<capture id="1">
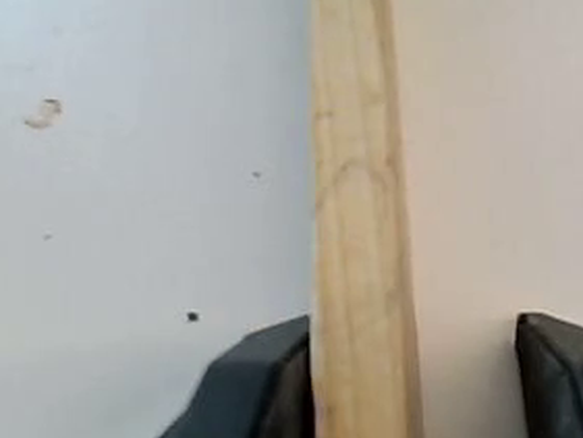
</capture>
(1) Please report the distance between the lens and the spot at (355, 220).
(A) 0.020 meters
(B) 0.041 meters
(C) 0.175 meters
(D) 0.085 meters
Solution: D
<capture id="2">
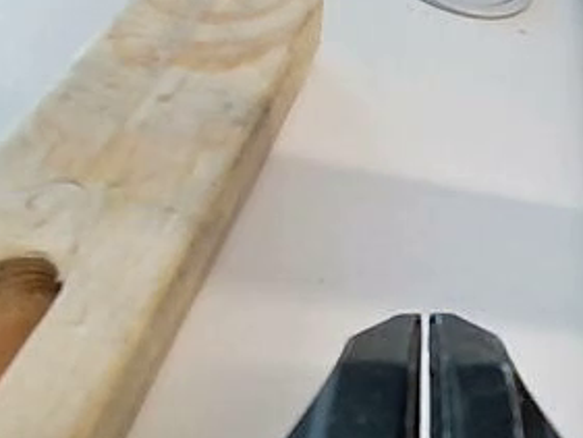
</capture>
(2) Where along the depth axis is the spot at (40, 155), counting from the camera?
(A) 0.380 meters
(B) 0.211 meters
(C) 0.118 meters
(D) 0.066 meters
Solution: C
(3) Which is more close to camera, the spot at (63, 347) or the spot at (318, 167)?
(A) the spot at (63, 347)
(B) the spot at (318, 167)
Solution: A
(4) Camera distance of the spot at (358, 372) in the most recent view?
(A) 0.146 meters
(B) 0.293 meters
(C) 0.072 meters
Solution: C
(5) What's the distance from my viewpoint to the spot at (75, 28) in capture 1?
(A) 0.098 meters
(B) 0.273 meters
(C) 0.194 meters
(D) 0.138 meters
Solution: D
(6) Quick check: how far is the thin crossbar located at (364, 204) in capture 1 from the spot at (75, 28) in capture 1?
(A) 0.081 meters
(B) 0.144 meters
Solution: A
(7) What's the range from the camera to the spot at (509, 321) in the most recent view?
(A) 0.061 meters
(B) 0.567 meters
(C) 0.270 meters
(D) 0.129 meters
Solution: D
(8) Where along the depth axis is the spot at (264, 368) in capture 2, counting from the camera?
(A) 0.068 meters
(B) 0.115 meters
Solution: B
